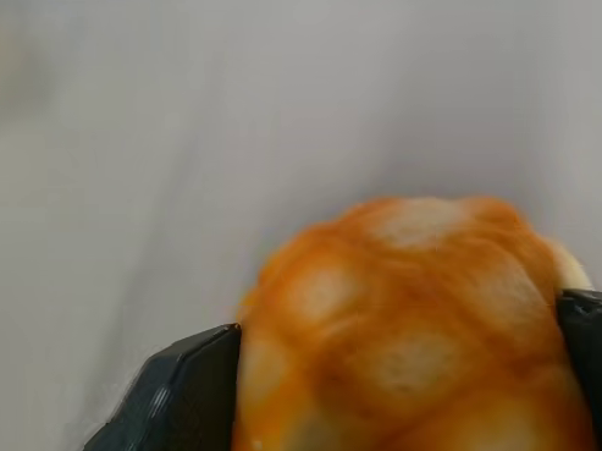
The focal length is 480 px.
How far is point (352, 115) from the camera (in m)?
0.139
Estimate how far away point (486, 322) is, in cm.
8.2
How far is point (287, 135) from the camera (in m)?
0.139
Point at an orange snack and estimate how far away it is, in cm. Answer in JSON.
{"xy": [419, 384], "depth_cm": 7.7}
